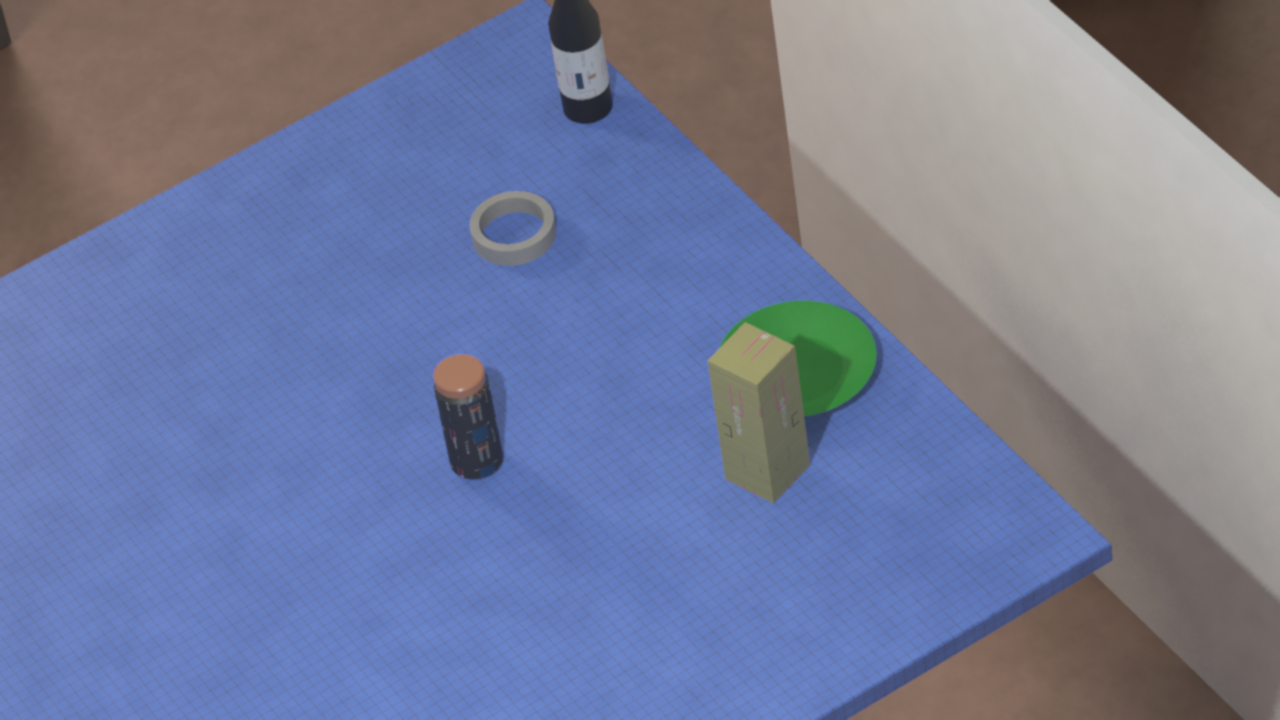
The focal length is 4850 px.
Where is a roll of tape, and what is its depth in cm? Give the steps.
Position in the image: (518, 249)
Edges: (472, 235), (554, 221)
Size in pixels = √((554 − 472)² + (235 − 221)²) = 83 px
True size ≈ 9.6 cm
Depth = focal length × true size / size in pixels = 4850 × 9.6 / 83 = 561.0 cm
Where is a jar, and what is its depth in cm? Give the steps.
Position in the image: (467, 417)
Edges: (441, 421), (494, 411)
Size in pixels = √((494 − 441)² + (421 − 411)²) = 54 px
True size ≈ 5.9 cm
Depth = focal length × true size / size in pixels = 4850 × 5.9 / 54 = 529.9 cm
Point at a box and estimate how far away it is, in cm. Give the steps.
Position in the image: (759, 412)
Edges: (716, 419), (802, 406)
Size in pixels = √((802 − 716)² + (419 − 406)²) = 87 px
True size ≈ 9.4 cm
Depth = focal length × true size / size in pixels = 4850 × 9.4 / 87 = 524.0 cm
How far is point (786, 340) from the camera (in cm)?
544.1
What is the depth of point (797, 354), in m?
5.424
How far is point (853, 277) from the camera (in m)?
6.375
